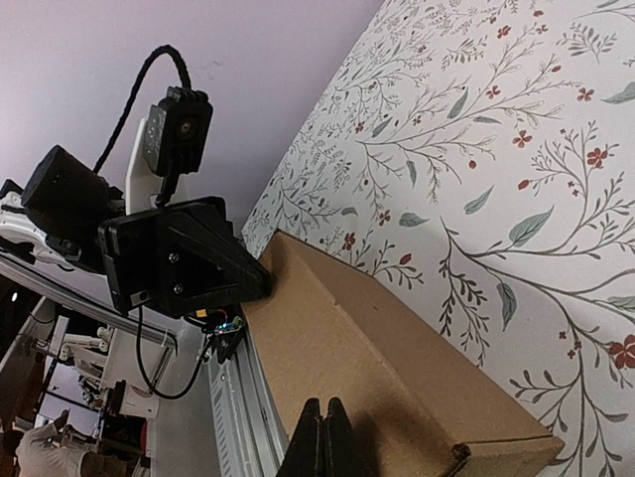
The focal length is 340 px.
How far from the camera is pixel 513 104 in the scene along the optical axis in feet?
0.675

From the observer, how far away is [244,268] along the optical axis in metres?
0.179

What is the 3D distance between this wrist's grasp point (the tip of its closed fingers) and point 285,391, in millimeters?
37

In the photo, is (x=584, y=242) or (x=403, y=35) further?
(x=403, y=35)

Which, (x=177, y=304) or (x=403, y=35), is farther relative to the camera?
(x=403, y=35)

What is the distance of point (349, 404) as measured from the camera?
0.098m

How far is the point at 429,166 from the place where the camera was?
26.2cm

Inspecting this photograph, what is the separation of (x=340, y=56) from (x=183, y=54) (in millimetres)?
311

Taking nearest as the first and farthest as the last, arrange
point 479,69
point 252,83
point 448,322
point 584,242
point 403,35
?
point 584,242
point 448,322
point 479,69
point 403,35
point 252,83

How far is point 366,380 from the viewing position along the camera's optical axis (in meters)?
0.099

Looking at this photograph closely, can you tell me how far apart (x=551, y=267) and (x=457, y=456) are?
0.123m

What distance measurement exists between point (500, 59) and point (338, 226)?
22.4 centimetres

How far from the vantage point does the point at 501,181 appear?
0.636 feet

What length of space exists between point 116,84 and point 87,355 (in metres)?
1.101

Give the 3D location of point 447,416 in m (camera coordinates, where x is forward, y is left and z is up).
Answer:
(0.079, -0.035, -0.049)

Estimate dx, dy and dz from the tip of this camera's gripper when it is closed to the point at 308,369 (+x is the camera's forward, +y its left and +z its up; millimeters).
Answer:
(29, 5, 2)

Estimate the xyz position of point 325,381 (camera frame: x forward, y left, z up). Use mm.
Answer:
(112, -3, -51)

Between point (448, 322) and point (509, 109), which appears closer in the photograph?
point (448, 322)

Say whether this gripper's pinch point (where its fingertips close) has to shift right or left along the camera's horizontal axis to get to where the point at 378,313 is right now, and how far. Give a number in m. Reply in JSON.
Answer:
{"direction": "right", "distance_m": 0.027}

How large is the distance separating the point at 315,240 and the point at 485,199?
0.680ft

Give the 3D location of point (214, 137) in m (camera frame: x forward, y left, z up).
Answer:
(0.606, 0.198, 0.188)

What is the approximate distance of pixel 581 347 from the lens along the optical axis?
11.5 centimetres

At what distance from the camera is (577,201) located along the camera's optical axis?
0.143 metres

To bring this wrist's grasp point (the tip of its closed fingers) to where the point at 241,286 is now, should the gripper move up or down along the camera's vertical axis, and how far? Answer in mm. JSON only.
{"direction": "up", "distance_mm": 25}

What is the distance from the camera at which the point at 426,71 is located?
1.064ft

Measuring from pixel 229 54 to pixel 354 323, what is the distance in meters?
0.603

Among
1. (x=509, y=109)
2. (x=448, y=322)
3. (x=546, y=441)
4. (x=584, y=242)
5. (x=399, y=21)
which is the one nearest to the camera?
(x=546, y=441)
